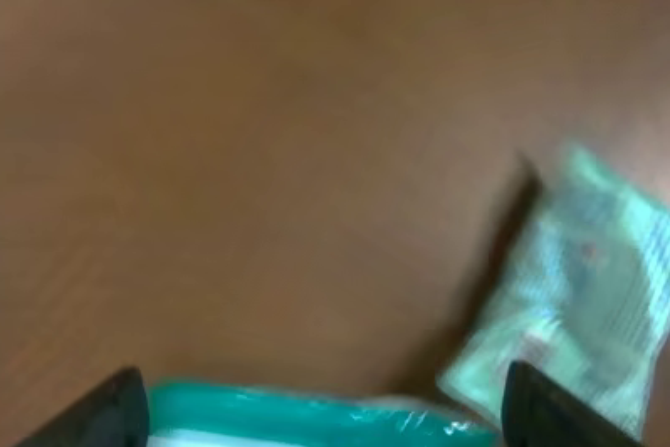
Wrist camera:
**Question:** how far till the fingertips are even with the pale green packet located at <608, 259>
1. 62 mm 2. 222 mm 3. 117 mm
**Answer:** 3. 117 mm

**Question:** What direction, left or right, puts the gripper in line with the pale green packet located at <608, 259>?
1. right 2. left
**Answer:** 1. right

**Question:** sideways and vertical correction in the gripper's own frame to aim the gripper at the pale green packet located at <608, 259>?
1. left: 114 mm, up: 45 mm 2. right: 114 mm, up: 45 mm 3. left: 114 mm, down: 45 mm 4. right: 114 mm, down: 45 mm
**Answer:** 4. right: 114 mm, down: 45 mm

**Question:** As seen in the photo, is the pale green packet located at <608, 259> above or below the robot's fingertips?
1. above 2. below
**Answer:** 1. above

